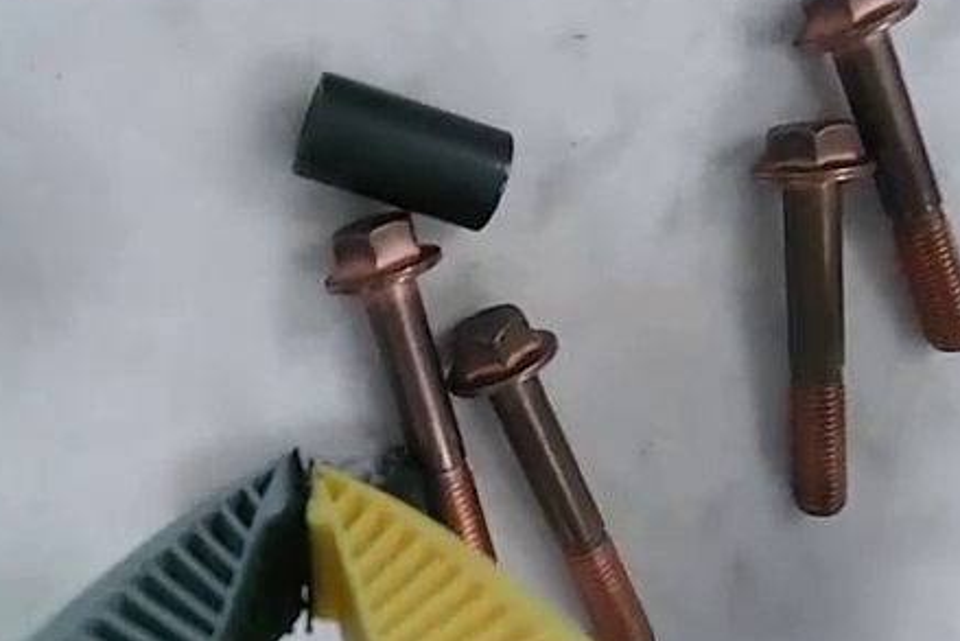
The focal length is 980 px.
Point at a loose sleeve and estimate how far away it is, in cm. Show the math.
Position in the image: (403, 149)
Endpoints: (305, 121), (504, 186)
Size in pixels = √((504 - 305)² + (186 - 121)²) = 209 px
True size ≈ 3.6 cm
Depth = focal length · true size / size in pixels = 980 · 3.6 / 209 = 16.9 cm
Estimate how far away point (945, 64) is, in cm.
18.9
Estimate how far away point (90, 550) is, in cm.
18.2
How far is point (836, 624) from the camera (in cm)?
19.8
